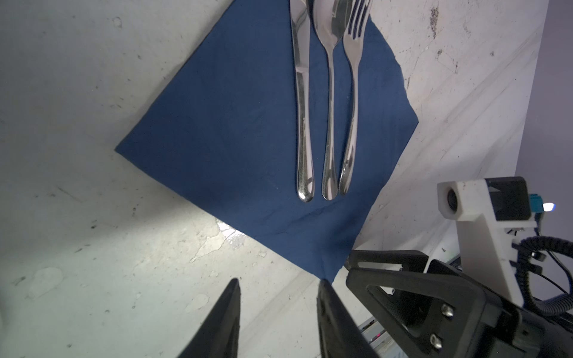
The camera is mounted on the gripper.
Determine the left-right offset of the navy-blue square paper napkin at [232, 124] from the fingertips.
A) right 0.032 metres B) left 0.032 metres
B
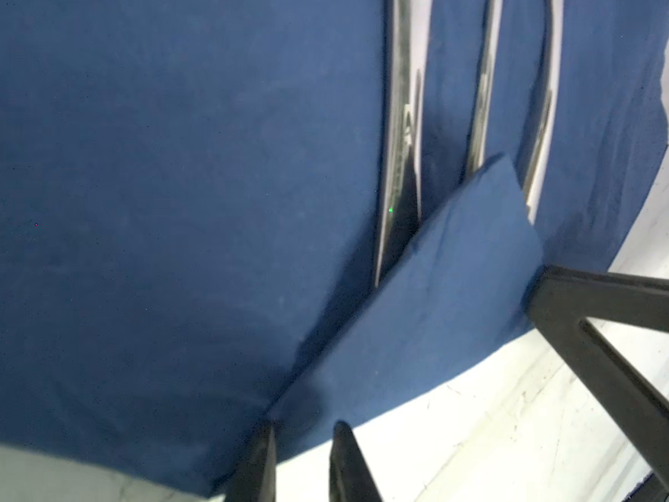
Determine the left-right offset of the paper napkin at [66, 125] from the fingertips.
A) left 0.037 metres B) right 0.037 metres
A
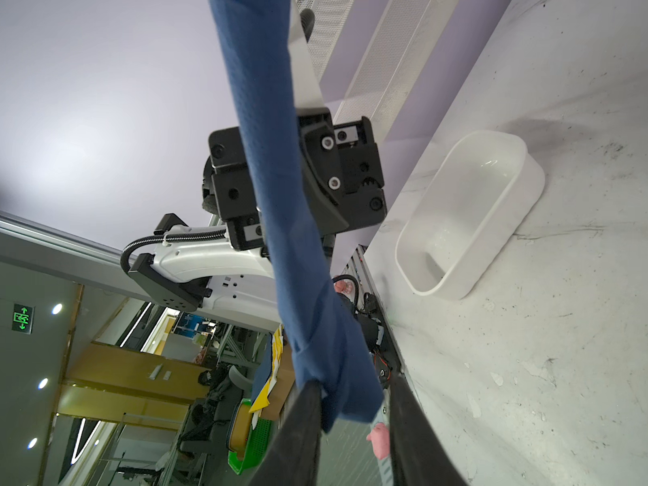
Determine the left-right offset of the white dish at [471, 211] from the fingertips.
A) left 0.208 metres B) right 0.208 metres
B
